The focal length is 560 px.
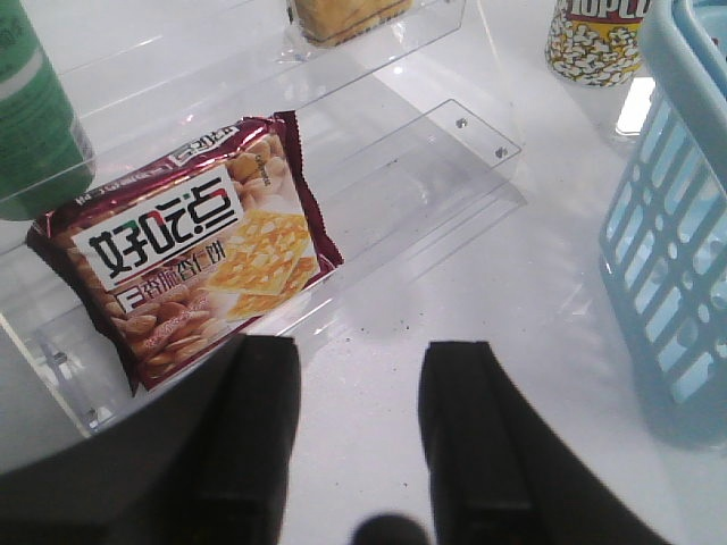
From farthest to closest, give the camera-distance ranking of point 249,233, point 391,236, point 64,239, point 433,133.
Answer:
point 433,133 > point 391,236 > point 249,233 > point 64,239

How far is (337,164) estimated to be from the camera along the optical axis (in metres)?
0.46

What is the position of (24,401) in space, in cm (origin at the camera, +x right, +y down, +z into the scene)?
(-20.5, 9.3, 33.8)

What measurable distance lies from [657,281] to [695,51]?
130mm

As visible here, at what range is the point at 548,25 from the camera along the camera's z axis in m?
0.58

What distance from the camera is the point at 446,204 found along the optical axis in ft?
1.43

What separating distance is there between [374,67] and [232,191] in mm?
145

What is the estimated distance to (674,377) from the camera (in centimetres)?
31.4

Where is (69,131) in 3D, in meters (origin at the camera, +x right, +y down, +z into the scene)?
(-0.147, -0.058, 0.281)

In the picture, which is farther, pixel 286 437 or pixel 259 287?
pixel 259 287

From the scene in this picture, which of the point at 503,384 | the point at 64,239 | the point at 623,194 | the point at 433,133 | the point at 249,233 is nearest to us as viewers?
the point at 503,384

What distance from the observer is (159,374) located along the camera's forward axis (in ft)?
1.03

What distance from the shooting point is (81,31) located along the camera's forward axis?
56.7 centimetres

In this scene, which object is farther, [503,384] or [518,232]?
[518,232]

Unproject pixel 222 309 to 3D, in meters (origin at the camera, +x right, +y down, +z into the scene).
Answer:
(-0.082, 0.036, 0.322)

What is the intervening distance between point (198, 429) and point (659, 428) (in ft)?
1.08

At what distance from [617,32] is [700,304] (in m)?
0.29

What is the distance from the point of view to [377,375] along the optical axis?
1.146 ft

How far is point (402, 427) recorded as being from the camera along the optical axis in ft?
1.08

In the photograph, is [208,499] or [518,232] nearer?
[208,499]

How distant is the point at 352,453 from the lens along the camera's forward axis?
32.1 cm

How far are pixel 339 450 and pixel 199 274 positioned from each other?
0.421 ft

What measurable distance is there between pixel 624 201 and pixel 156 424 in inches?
13.33
